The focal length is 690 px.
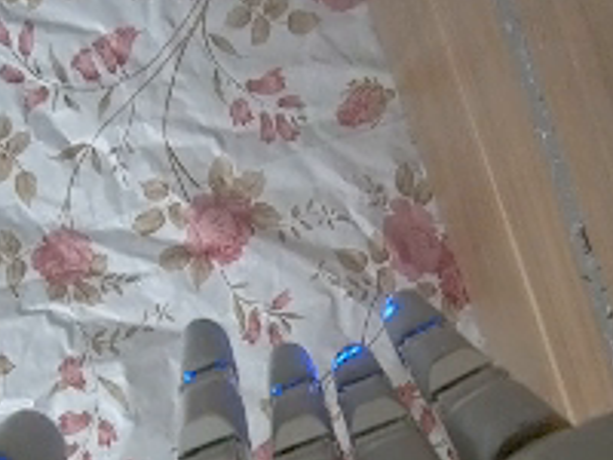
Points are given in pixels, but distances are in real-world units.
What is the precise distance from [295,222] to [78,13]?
226mm

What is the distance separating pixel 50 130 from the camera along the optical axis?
557 mm

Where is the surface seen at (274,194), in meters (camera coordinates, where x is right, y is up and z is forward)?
(-0.026, 0.022, 0.549)

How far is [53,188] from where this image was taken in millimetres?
552

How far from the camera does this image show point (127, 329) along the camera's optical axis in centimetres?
52.8

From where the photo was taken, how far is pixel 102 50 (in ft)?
1.84

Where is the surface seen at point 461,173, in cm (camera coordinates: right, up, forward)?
(9.9, 3.0, 46.1)

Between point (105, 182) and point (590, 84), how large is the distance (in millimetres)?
390

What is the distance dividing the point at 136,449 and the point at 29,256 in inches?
6.48

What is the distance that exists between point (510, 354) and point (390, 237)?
0.422 ft

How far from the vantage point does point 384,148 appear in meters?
0.56

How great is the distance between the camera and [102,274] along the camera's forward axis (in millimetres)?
537

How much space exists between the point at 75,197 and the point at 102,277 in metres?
0.06

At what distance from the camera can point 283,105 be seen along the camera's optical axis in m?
0.56

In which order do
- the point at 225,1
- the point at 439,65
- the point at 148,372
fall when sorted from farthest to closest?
the point at 225,1 > the point at 148,372 > the point at 439,65

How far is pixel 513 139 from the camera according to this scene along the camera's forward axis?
0.35 meters

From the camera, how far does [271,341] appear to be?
52.8 centimetres

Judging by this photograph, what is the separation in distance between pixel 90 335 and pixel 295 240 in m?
0.17

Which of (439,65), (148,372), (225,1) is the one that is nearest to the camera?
(439,65)

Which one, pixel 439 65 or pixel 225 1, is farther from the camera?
pixel 225 1

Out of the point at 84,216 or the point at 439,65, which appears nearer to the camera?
the point at 439,65

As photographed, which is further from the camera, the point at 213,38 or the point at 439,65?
the point at 213,38

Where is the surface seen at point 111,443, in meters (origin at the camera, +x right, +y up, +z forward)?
(-0.151, -0.152, 0.508)
